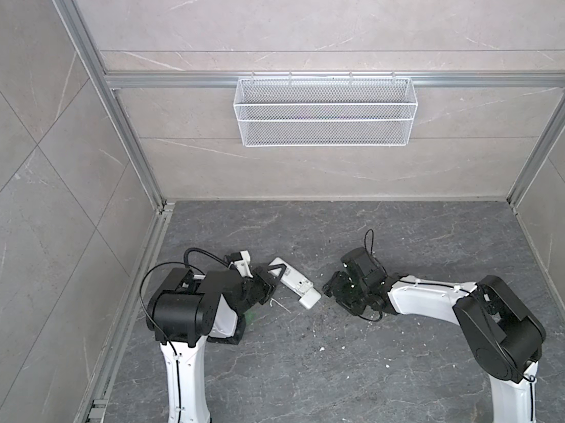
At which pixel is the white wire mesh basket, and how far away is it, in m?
(379, 114), 0.902 m
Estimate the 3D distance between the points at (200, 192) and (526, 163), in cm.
104.7
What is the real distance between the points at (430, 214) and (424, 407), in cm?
59.3
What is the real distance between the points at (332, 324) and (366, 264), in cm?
24.8
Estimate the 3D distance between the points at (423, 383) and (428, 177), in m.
0.63
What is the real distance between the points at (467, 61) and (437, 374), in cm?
75.9
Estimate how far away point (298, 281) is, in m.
1.00
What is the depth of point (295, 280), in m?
1.01
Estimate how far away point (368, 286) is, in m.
0.78
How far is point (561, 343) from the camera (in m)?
0.93
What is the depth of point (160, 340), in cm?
59.1
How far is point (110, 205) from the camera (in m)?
1.00
